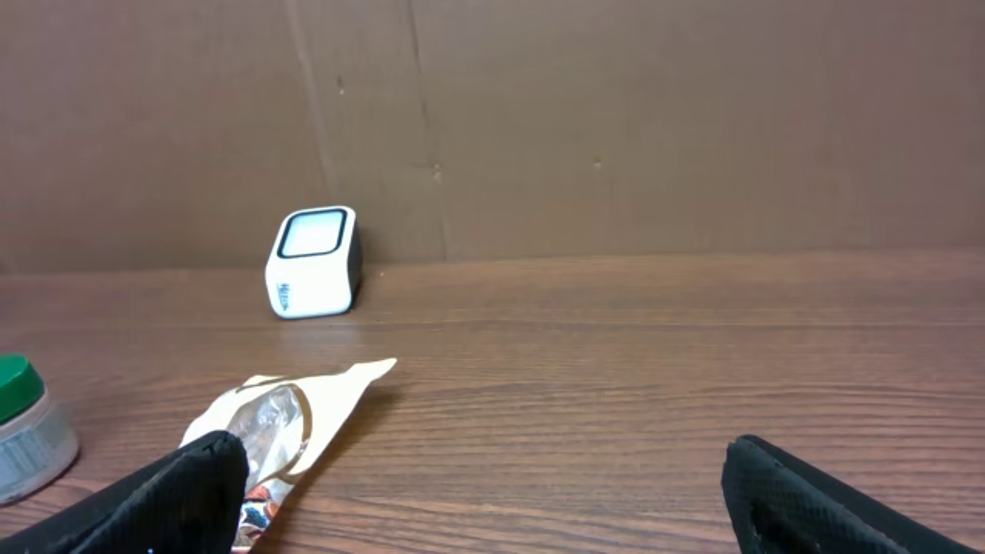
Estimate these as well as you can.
Prompt: Would you be wrong to say the packet located at <285, 413> is in neither the centre nor the left of the picture?
Response: yes

Prompt: Would a robot be mistaken if it reported that the jar appears right of the packet located at <285, 413> in the camera image?
Response: yes

Prompt: Which half of the photo could be discarded by mistake without losing the jar, left or right?
Response: right

